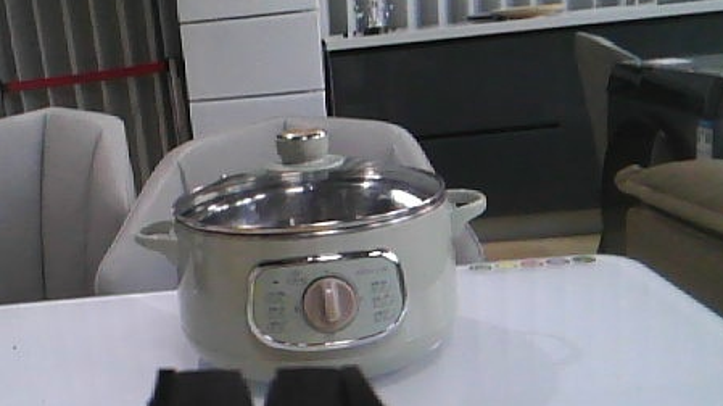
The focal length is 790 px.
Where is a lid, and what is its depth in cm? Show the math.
Pixel: (229, 203)
Endpoints: (180, 198), (443, 182)
Apparent size = sqrt((443 - 180)^2 + (198 - 182)^2) = 263 px
Actual size ≈ 23.1 cm
Depth = focal length * actual size / apparent size = 790 * 23.1 / 263 = 69.4 cm
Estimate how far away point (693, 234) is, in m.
1.443
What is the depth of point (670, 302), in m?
0.756
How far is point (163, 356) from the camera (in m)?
0.743
